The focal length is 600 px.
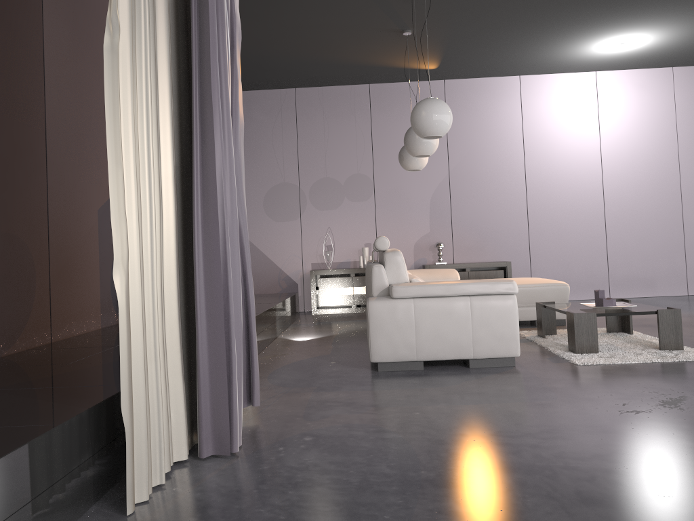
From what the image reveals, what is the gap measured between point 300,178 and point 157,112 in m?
5.84

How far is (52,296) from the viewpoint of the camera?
358cm

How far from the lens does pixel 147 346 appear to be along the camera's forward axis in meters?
1.98

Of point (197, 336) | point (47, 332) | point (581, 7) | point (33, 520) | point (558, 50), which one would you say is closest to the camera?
point (33, 520)

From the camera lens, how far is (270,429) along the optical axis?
8.51ft

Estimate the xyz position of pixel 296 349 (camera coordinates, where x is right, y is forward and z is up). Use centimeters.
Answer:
(-40, 478, -95)

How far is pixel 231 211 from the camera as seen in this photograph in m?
2.43

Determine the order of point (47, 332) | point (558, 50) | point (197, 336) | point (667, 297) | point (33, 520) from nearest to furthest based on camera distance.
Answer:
point (33, 520) < point (197, 336) < point (47, 332) < point (558, 50) < point (667, 297)

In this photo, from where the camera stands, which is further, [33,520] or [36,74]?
[36,74]

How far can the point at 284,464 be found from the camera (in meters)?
2.15

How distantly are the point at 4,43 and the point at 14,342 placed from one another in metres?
1.60

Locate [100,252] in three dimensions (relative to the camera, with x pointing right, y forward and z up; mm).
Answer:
(-1743, 4248, -150)

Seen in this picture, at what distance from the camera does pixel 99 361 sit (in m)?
2.78

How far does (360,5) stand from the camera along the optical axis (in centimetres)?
549

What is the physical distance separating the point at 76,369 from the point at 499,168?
639 centimetres

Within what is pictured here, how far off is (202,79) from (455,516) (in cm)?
171

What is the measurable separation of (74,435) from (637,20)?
642 centimetres

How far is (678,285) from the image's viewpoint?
25.6 feet

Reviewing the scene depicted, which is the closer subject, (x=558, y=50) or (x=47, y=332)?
(x=47, y=332)

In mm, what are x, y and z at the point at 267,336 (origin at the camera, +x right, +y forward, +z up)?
(-672, 5063, -888)

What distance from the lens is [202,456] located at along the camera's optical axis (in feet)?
7.29

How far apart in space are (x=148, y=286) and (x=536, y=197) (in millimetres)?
6729

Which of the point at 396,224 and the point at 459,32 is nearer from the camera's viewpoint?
the point at 459,32
